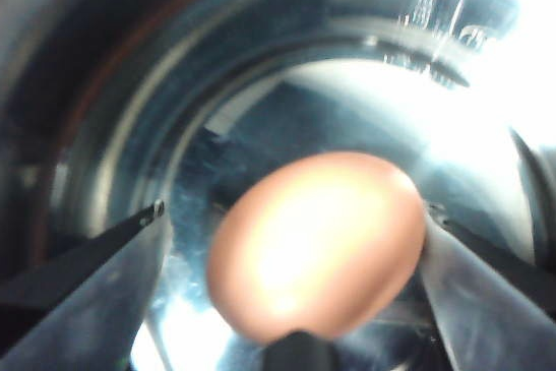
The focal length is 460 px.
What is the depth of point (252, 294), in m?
0.095
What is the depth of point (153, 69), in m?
0.156
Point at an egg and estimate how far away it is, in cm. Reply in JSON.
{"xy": [316, 244], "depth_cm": 9.8}
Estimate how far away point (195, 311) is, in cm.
15.7
